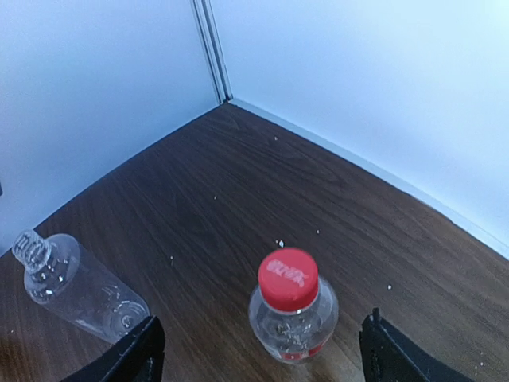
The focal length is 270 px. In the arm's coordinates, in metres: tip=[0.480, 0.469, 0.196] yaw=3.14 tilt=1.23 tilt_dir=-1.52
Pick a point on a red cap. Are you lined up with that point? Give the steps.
Red cap: at (289, 270)
Going straight down, the gripper lands at: (290, 379)
Offset right in the image ≈ 0.012 m
Offset up in the image ≈ 0.035 m
Image right, in the arm's axes = (cos(yaw), sin(yaw)) = (cos(3.14), sin(3.14)) = (-1.000, 0.002)
Image up, in the arm's axes = (-sin(yaw), cos(yaw)) = (-0.002, -1.000)
Move = offset right × image right + offset up × image up = 0.012 × (-1.000, 0.002) + 0.035 × (-0.002, -1.000) = (-0.012, -0.035) m
Goal = tip + move = (0.480, 0.469) + (-0.012, -0.035) = (0.468, 0.434) m
Length of the move = √((-0.012)² + (-0.035)²) = 0.037 m
Lined up (within 0.02 m)? 0.037 ≥ 0.02, so no
